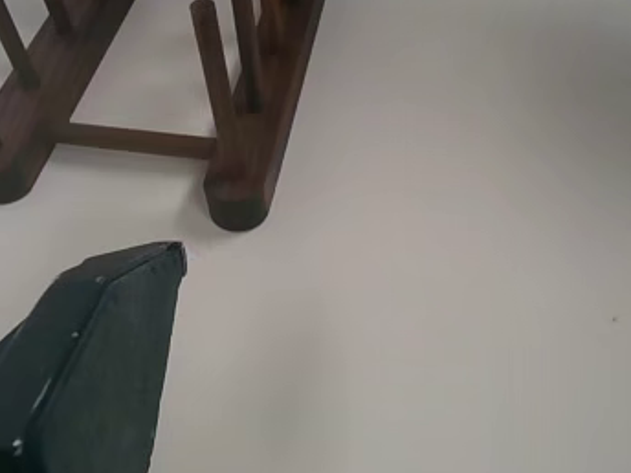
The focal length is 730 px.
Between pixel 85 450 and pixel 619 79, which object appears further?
pixel 619 79

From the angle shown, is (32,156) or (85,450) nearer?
(85,450)

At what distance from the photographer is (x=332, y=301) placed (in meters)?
0.25

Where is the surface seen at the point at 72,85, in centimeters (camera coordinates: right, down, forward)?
(-10.0, -6.2, 30.1)

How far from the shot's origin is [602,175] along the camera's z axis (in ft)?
0.89

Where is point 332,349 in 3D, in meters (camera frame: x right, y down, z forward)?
(0.005, 0.036, 0.237)

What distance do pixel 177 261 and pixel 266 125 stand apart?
17.7 cm

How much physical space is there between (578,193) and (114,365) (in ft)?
0.74

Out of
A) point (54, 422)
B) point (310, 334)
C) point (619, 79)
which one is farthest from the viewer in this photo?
point (619, 79)

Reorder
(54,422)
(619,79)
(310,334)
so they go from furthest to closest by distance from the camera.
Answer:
(619,79), (310,334), (54,422)

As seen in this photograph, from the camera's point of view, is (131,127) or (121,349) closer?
(121,349)

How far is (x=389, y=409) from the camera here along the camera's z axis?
0.22 metres

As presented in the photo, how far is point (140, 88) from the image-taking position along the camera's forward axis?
12.14 inches

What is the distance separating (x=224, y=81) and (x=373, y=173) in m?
0.07

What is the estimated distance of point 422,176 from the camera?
0.28 m

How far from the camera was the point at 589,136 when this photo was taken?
284 millimetres

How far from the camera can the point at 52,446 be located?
0.07 metres

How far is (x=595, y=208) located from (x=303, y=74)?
0.13m

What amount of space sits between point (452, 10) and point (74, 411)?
11.96 inches

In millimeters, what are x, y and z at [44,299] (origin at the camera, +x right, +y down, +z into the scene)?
(-28, 7, 78)

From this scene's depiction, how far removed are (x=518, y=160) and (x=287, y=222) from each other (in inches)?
3.67

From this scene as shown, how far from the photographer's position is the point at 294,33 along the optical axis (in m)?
0.30

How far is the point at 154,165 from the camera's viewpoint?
28.6 cm
